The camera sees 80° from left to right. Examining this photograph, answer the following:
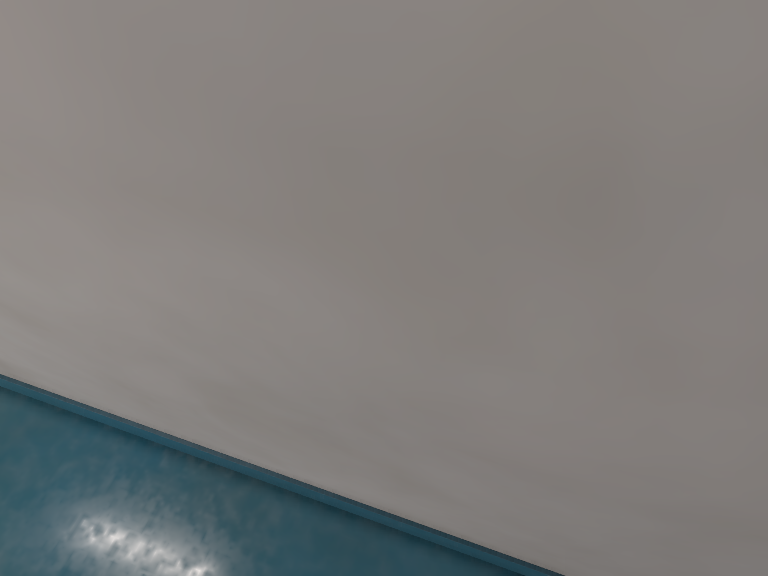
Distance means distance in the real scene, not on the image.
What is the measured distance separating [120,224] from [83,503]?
114.9cm

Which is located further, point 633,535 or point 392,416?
point 633,535

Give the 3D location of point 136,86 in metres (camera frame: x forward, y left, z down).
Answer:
(0.293, 0.160, -0.130)

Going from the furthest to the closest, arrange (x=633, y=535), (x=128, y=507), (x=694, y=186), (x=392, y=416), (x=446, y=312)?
(x=128, y=507) → (x=633, y=535) → (x=392, y=416) → (x=446, y=312) → (x=694, y=186)

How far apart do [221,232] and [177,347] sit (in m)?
0.338

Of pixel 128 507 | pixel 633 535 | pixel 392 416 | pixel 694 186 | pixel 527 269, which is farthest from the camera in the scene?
pixel 128 507

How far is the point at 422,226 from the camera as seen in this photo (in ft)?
1.030

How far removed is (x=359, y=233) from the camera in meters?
0.340

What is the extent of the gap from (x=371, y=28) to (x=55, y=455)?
152.6 centimetres

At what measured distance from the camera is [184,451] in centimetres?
129.1

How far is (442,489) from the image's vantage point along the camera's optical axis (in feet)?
2.705

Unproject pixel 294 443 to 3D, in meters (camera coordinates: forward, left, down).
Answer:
(0.890, 0.175, 0.304)

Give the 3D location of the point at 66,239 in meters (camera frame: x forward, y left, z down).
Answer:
(0.496, 0.346, -0.053)

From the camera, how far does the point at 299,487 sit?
1183 millimetres

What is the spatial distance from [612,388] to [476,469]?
1.120 ft

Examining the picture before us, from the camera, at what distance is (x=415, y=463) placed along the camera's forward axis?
0.750 meters

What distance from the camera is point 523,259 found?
0.309 metres

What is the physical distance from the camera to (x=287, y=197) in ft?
1.092

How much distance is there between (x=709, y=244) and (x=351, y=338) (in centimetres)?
31.8

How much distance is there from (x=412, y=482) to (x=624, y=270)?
2.235ft

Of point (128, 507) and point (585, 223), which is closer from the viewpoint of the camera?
point (585, 223)

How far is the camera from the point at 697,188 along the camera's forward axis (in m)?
0.232

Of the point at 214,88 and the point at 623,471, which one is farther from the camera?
the point at 623,471
